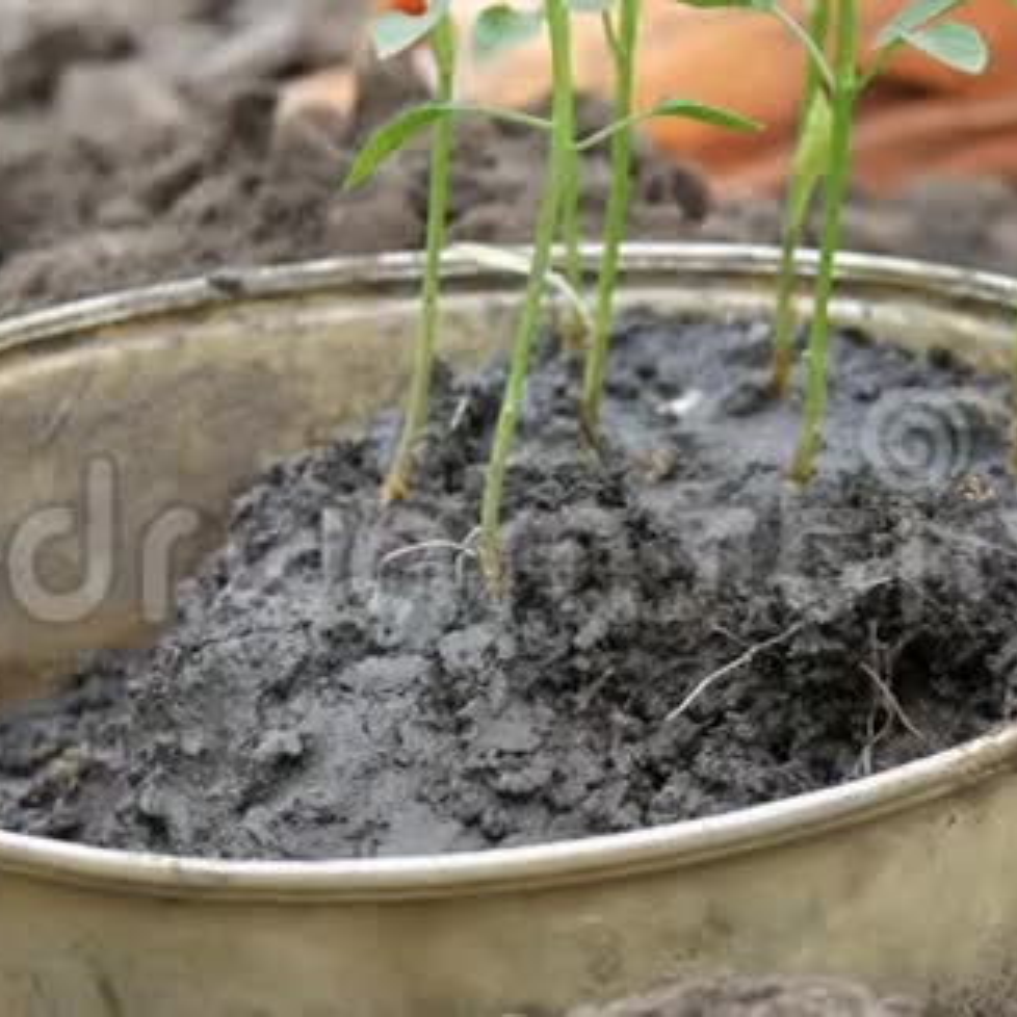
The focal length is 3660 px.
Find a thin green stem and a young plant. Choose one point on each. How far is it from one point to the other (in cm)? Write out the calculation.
Thin green stem: pixel (432, 266), depth: about 59.0 cm
Young plant: pixel (625, 191), depth: about 60.2 cm
Difference in the image plane: about 3.4 cm
Depth difference = 60.2 - 59.0 = 1.2 cm
Total distance = sqrt(difference in the image plane^2 + depth difference^2) = sqrt(3.4^2 + 1.2^2) = 3.6 cm
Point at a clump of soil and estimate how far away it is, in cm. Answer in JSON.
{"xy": [594, 622], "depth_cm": 55.2}
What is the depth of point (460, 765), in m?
0.54
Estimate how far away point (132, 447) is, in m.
0.65
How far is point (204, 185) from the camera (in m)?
0.77
